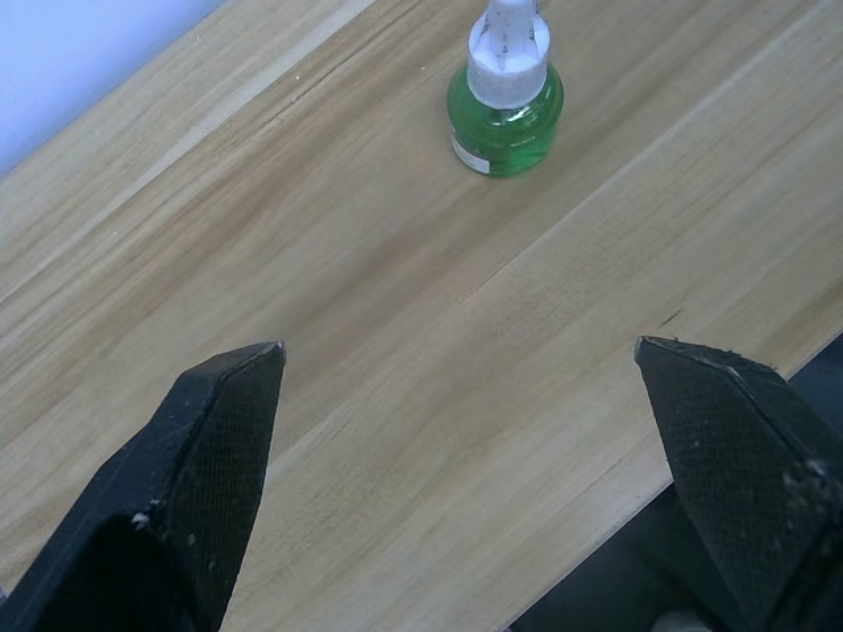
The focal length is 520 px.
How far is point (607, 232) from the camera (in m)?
0.218
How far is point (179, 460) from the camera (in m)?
0.061
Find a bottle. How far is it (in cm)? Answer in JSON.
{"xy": [505, 95], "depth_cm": 17.8}
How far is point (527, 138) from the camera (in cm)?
19.6
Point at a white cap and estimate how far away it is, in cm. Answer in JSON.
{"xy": [510, 36], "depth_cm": 15.9}
